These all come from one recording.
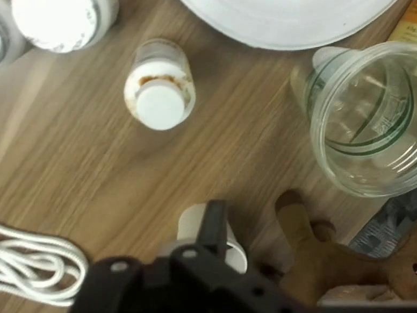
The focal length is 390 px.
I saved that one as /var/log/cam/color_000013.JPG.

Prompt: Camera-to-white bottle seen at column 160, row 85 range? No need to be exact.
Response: 219 millimeters

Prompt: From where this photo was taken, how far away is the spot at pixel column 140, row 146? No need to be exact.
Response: 337 millimeters

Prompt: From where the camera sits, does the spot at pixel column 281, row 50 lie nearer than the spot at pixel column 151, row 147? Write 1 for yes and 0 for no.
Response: 1

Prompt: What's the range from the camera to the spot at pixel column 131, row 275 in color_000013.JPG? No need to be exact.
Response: 106 millimeters

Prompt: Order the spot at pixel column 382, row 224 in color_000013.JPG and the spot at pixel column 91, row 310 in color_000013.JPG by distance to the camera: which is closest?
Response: the spot at pixel column 91, row 310 in color_000013.JPG

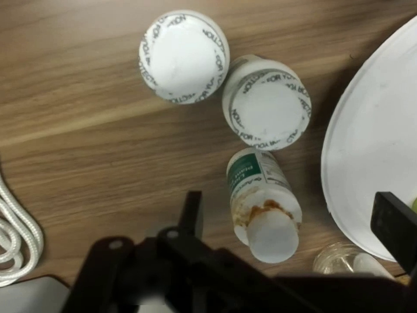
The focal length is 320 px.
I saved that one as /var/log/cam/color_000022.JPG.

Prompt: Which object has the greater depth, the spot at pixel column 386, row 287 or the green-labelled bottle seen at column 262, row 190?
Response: the green-labelled bottle seen at column 262, row 190

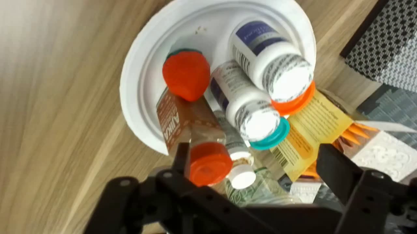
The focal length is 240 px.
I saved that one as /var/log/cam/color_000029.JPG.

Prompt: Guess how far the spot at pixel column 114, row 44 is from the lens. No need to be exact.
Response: 214 millimeters

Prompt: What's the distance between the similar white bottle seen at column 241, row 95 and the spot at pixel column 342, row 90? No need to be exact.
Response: 221 millimeters

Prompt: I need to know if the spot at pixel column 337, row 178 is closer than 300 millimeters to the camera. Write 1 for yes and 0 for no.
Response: 1

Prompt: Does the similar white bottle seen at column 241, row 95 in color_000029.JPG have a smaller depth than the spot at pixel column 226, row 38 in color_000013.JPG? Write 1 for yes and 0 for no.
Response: 1

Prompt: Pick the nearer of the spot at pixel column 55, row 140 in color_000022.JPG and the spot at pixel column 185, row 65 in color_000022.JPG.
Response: the spot at pixel column 185, row 65 in color_000022.JPG

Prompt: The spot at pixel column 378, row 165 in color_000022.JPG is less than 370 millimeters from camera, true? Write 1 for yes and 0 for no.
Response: 1

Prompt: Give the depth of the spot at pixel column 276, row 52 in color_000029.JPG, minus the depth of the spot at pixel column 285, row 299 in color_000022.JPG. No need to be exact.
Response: 117 millimeters

